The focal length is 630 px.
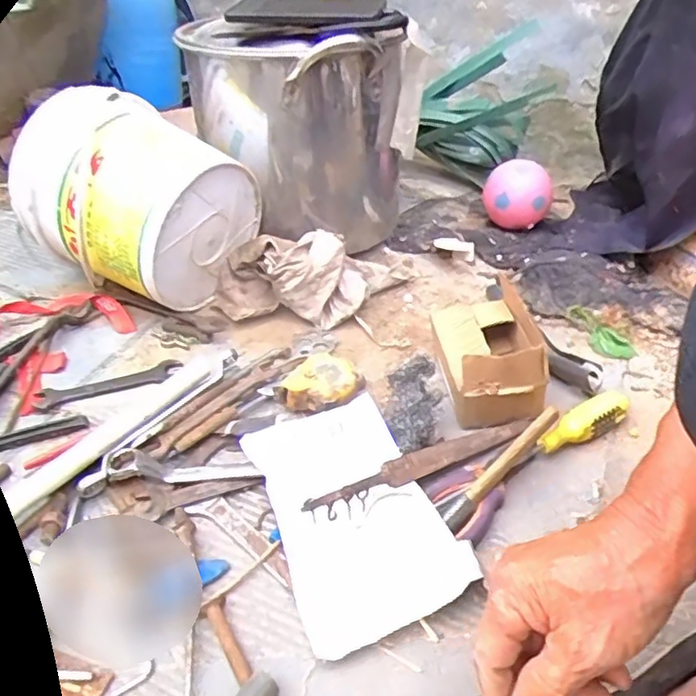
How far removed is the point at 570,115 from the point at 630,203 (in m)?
0.219

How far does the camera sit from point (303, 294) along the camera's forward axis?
2.203ft

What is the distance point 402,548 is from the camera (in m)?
0.463

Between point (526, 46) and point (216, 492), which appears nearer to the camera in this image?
point (216, 492)

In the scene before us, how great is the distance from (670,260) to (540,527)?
1.317 feet

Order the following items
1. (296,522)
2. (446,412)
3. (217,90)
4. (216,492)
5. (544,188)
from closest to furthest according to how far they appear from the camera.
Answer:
1. (296,522)
2. (216,492)
3. (446,412)
4. (217,90)
5. (544,188)

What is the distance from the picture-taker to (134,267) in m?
0.615

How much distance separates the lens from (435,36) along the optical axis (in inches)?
38.09

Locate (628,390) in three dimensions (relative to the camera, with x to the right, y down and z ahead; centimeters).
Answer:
(28.6, 4.3, 64.0)

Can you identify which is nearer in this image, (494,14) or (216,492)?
(216,492)

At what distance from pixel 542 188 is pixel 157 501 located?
2.073 ft

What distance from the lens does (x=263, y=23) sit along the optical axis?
2.043 feet

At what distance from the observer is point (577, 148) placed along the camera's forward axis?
99.0 cm

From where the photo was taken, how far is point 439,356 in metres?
0.677

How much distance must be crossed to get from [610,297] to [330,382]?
1.184ft

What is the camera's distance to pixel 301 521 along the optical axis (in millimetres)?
461

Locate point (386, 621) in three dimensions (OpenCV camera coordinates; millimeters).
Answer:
(26, 185, 425)

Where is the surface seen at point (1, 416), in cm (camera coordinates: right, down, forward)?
(-31.4, 6.2, 57.0)

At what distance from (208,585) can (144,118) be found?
0.466m

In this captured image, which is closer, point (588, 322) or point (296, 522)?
point (296, 522)

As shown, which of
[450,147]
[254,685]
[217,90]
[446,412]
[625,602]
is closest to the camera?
[625,602]

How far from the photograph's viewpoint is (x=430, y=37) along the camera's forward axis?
966mm

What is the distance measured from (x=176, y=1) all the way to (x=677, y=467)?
3.442ft
